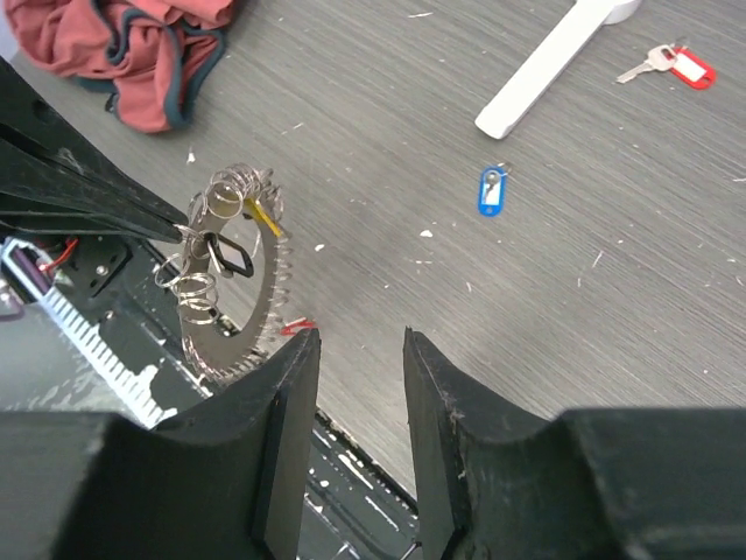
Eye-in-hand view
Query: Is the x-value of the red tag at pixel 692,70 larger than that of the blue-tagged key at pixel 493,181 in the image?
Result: yes
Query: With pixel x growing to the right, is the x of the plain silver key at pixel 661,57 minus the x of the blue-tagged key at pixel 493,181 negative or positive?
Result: positive
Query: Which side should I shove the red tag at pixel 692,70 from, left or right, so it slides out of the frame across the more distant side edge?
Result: right
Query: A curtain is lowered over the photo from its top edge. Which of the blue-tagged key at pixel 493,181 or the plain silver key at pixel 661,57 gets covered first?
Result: the plain silver key
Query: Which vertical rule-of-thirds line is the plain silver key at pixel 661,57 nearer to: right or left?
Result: right
